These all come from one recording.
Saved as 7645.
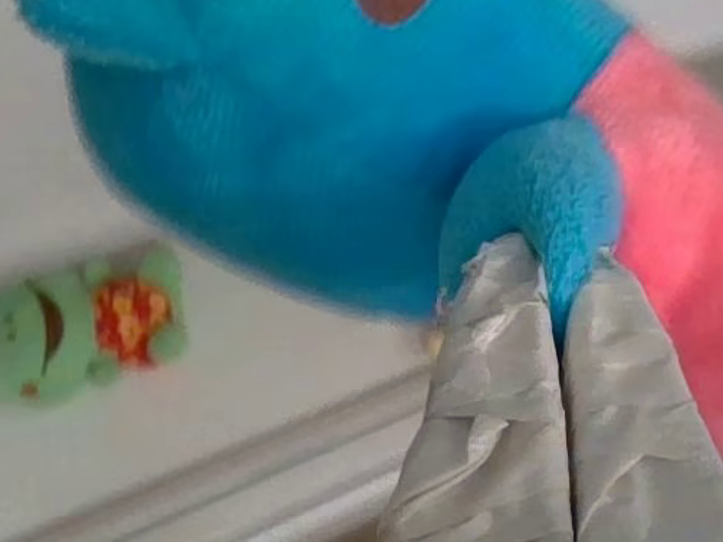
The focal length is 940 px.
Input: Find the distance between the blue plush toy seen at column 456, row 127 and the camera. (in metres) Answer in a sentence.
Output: The distance from the camera to the blue plush toy seen at column 456, row 127 is 0.156 m.
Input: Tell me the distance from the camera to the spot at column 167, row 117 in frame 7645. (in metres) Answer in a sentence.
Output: The spot at column 167, row 117 in frame 7645 lies at roughly 0.163 m from the camera.
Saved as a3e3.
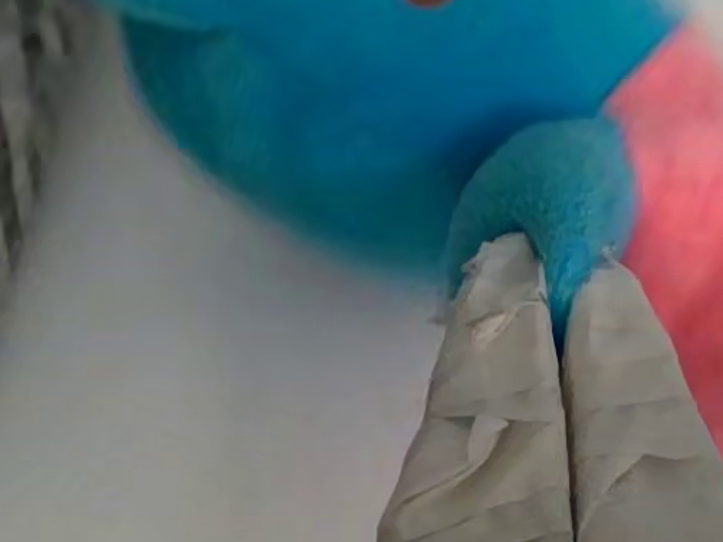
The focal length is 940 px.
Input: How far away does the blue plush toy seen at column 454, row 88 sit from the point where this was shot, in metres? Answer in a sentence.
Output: Looking through the camera, the blue plush toy seen at column 454, row 88 is about 0.156 m away.
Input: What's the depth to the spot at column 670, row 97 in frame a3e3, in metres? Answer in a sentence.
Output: The camera sees the spot at column 670, row 97 in frame a3e3 at a depth of 0.154 m.
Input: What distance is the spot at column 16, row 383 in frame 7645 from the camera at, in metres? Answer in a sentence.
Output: The spot at column 16, row 383 in frame 7645 lies at roughly 0.771 m from the camera.
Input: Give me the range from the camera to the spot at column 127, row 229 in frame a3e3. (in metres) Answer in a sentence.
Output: The distance from the camera to the spot at column 127, row 229 in frame a3e3 comes out to 0.263 m.
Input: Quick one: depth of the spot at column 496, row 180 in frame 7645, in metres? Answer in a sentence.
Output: The camera sees the spot at column 496, row 180 in frame 7645 at a depth of 0.137 m.
